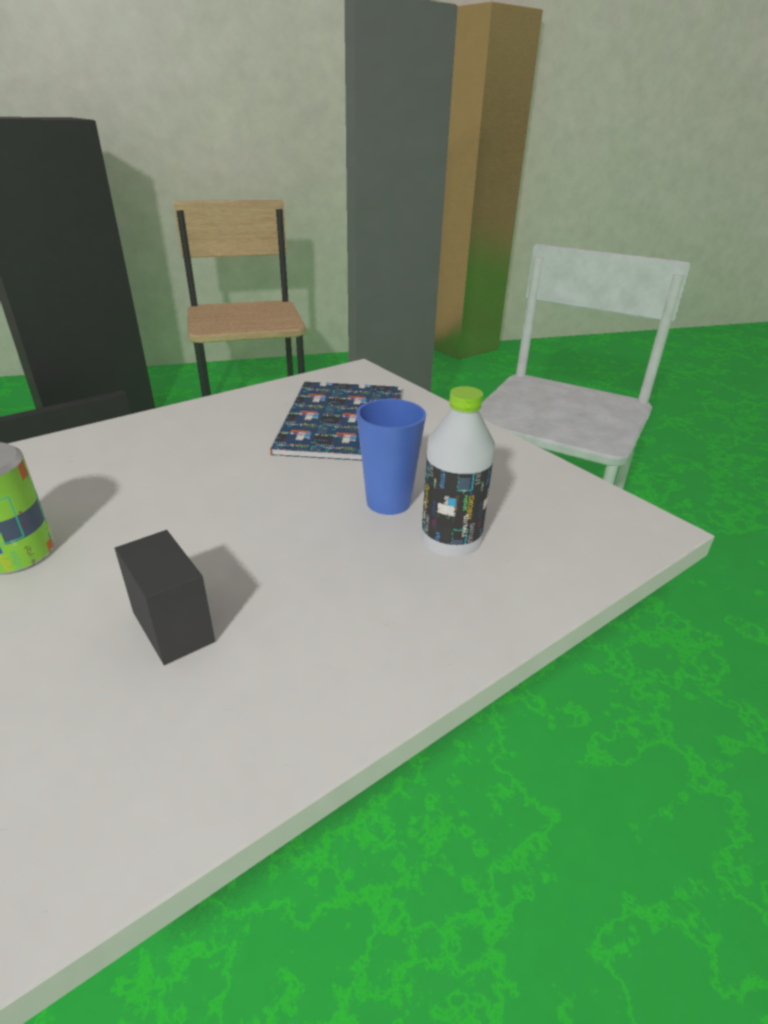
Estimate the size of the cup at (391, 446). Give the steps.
Actual span ≈ 12.9 cm
Endpoints: (391, 399), (391, 514)
Span in pixels = 514 − 399 = 115 px
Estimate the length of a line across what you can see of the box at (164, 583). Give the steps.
Actual span ≈ 10.4 cm
Endpoints: (148, 536), (188, 653)
Span in pixels = √((188 − 148)² + (653 − 536)²) = 124 px
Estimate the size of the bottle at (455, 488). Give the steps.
Actual span ≈ 17.4 cm
Endpoints: (446, 555), (469, 387)
Span in pixels = √((469 − 446)² + (555 − 387)²) = 170 px
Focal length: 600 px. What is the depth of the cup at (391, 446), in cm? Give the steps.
Distance = focal length × actual span / span in pixels = 600 × 12.9 / 115 = 67.3 cm
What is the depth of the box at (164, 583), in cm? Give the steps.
Distance = focal length × actual span / span in pixels = 600 × 10.4 / 124 = 50.3 cm
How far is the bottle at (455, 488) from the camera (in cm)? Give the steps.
Distance = focal length × actual span / span in pixels = 600 × 17.4 / 170 = 61.4 cm
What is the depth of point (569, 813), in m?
1.21
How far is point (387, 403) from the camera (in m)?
0.67
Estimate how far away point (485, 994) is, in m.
0.96
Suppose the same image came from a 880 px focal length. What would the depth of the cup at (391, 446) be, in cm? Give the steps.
Distance = focal length × actual span / span in pixels = 880 × 12.9 / 115 = 98.7 cm
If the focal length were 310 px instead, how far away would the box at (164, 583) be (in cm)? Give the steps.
Distance = focal length × actual span / span in pixels = 310 × 10.4 / 124 = 26.0 cm
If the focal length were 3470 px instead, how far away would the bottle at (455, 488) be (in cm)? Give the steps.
Distance = focal length × actual span / span in pixels = 3470 × 17.4 / 170 = 355.2 cm
